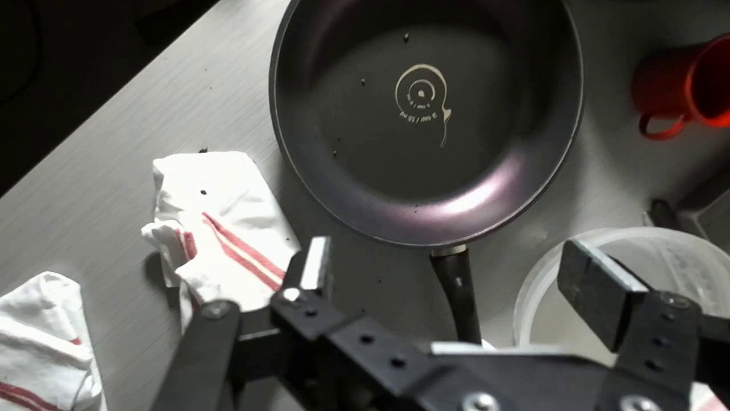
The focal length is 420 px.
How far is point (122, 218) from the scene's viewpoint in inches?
17.68

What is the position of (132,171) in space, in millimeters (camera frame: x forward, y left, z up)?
(440, 245, 37)

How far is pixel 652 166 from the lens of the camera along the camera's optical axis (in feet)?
1.66

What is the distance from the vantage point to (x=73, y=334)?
1.482 ft

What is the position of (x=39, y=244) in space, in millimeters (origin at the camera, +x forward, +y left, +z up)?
(444, 347, -39)

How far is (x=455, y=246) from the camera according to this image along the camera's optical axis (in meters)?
0.43

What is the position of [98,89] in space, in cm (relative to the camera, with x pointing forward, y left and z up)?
(113.7, 72.7, 31.8)

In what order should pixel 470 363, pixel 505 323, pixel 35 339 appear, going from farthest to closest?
pixel 505 323 > pixel 35 339 > pixel 470 363

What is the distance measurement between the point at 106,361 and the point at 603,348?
0.60 m

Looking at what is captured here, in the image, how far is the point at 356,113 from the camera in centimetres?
45.2

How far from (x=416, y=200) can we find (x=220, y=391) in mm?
407

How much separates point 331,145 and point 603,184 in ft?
1.08

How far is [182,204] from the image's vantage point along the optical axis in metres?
0.41

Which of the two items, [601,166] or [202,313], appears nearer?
[202,313]

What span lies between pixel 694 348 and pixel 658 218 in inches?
19.24

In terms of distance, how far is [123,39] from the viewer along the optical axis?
111.2 centimetres

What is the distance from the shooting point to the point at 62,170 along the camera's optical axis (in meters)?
0.43

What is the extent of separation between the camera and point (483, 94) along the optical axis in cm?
45.6

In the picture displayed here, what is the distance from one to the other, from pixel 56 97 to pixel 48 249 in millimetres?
921

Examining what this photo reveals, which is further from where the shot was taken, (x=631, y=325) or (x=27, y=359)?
(x=27, y=359)

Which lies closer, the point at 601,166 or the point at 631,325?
the point at 631,325

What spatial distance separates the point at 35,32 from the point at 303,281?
1382mm

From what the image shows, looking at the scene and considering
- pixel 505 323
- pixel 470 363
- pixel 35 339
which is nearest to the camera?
pixel 470 363
